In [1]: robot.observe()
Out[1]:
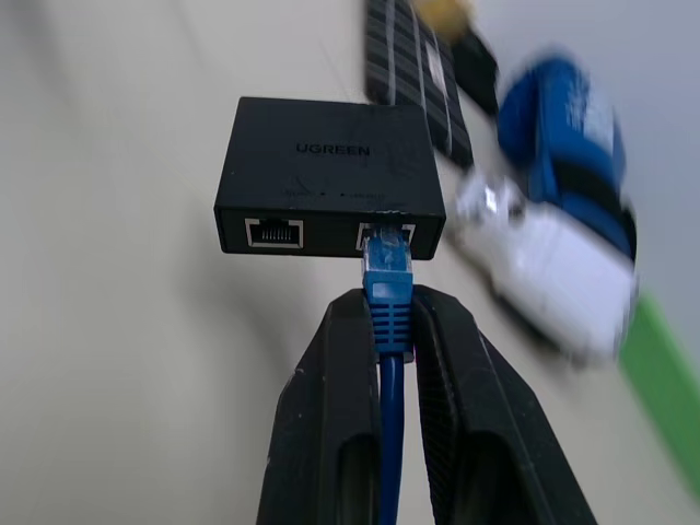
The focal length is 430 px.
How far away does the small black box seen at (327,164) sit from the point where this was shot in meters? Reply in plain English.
Roughly 0.114 meters.
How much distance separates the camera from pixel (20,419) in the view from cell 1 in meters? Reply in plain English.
Approximately 0.116 meters.
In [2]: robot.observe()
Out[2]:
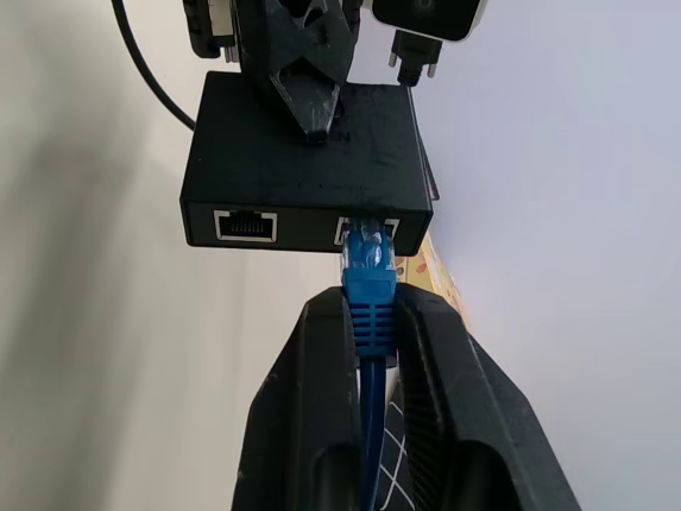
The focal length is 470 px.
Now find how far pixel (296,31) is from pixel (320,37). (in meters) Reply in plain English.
0.007 meters
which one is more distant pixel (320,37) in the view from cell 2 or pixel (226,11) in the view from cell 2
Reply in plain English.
Pixel (226,11) in the view from cell 2.
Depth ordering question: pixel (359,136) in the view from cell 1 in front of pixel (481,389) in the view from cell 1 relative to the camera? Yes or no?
No.
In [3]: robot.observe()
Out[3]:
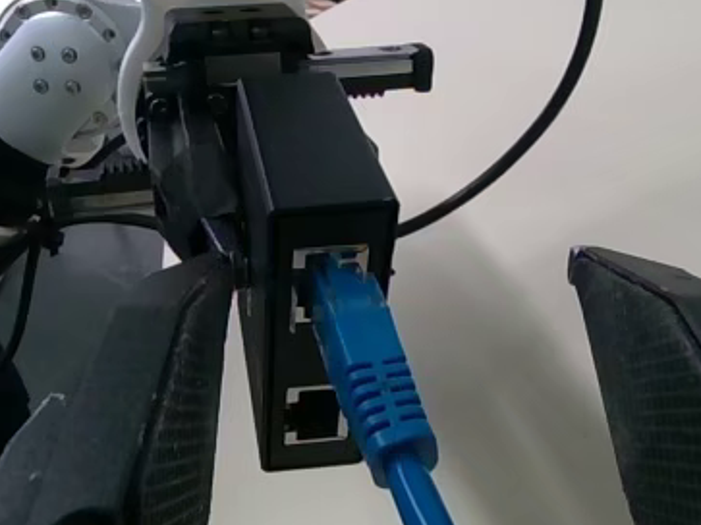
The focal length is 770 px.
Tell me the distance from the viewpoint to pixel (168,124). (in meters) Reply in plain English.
Roughly 0.175 meters from the viewpoint.
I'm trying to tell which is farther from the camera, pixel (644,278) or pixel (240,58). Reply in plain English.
Pixel (240,58), I'd say.
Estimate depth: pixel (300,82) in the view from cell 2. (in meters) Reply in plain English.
Approximately 0.130 meters.
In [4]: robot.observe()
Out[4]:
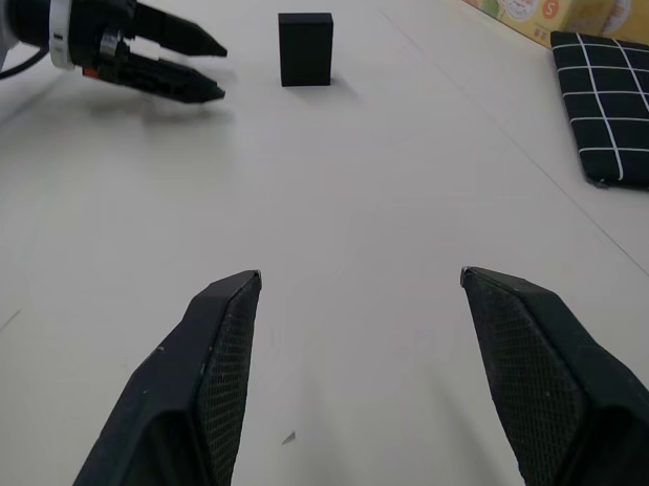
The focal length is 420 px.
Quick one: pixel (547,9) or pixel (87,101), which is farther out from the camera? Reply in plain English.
Pixel (547,9) is deeper.
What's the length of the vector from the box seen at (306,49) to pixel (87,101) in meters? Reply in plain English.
Roughly 0.192 meters in a straight line.
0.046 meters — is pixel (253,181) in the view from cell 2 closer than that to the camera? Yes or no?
No.
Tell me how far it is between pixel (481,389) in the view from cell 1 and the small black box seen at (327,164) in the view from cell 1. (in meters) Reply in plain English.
0.071 meters
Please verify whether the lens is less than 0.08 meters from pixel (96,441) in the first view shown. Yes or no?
No.
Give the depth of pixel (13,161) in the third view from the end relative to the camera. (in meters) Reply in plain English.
I'd say 0.201 meters.
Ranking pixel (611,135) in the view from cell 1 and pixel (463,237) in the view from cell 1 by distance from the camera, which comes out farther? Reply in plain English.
Pixel (611,135) in the view from cell 1 is further away.
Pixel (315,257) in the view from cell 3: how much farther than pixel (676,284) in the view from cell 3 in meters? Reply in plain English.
Close to 0.045 meters.
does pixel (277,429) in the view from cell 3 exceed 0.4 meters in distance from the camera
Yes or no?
No.
